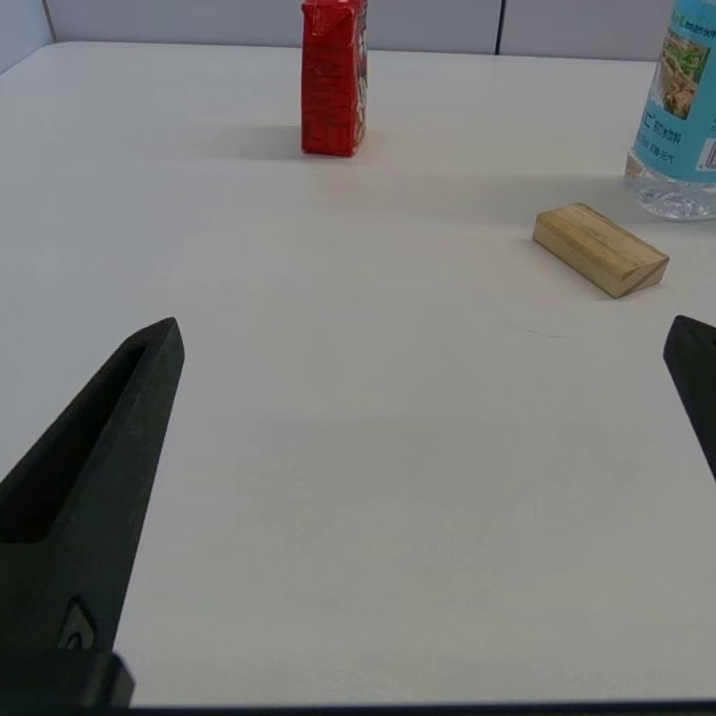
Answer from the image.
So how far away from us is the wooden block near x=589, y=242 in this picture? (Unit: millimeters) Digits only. 308
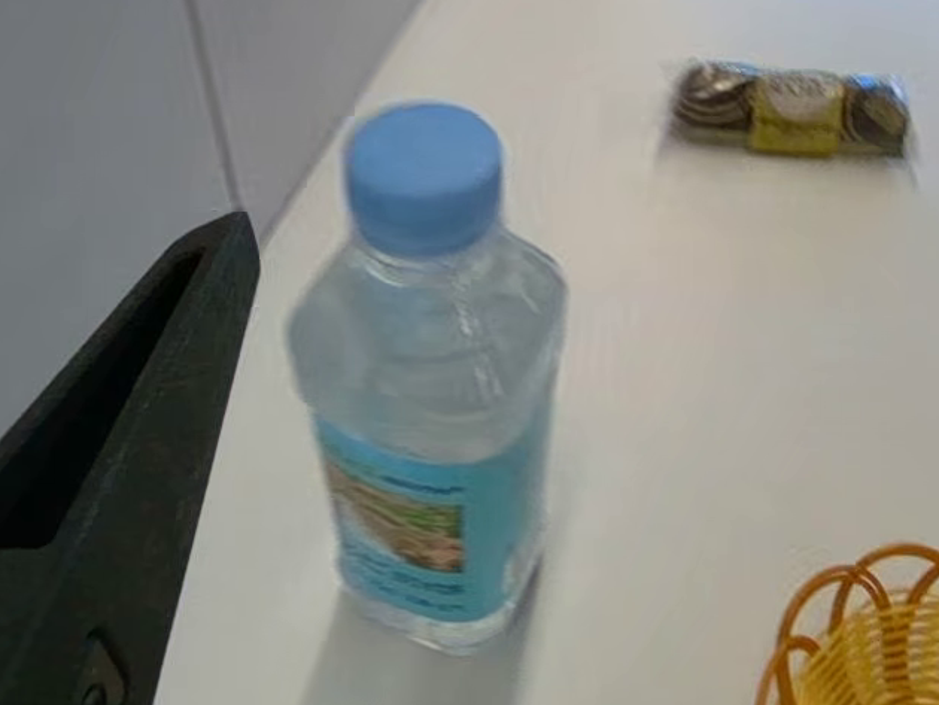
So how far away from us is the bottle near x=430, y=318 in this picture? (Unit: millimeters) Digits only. 204
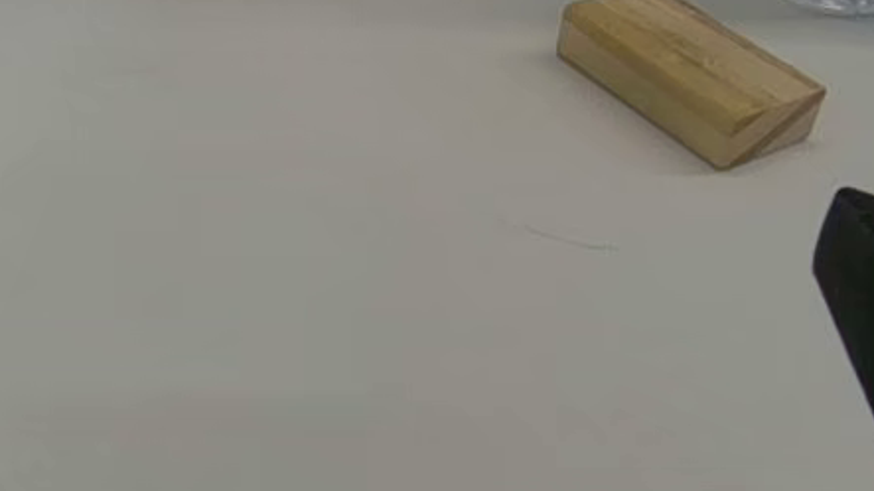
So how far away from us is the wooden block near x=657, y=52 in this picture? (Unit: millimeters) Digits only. 312
